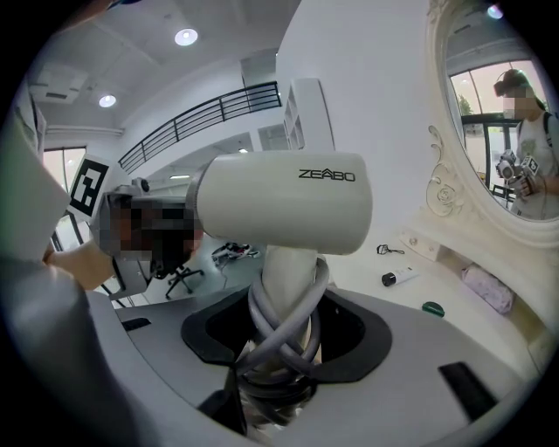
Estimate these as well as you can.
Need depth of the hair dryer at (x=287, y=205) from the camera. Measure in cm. 7 cm
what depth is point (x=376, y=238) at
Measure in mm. 464 mm
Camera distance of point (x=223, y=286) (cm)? 144 cm
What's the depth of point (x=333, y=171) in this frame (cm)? 7 cm
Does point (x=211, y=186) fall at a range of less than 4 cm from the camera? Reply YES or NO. NO
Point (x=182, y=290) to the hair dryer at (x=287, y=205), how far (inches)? 85 in
